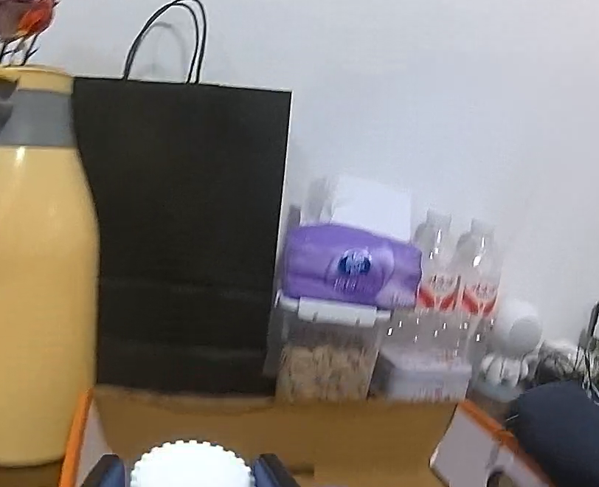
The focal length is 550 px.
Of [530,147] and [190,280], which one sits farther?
[530,147]

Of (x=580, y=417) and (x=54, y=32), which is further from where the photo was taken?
(x=54, y=32)

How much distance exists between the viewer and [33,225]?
0.359m

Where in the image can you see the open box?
(269, 430)

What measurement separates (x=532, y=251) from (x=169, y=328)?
527mm

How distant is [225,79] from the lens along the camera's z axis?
2.038 ft

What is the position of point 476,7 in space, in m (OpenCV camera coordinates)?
(0.253, -0.328, 0.687)

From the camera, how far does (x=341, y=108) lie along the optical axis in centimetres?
65.8

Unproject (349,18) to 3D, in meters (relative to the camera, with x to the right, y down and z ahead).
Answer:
(0.071, -0.281, 0.647)

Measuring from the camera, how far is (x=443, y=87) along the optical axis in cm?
68.8

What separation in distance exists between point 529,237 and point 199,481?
725 mm

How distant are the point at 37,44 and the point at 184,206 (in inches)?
10.79

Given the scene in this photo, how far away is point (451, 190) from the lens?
2.325 feet

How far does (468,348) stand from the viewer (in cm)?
69.9

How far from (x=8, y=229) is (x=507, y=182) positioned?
2.058ft

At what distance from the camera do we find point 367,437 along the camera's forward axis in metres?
0.448

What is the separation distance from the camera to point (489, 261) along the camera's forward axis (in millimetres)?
702

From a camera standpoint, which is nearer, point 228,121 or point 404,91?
point 228,121
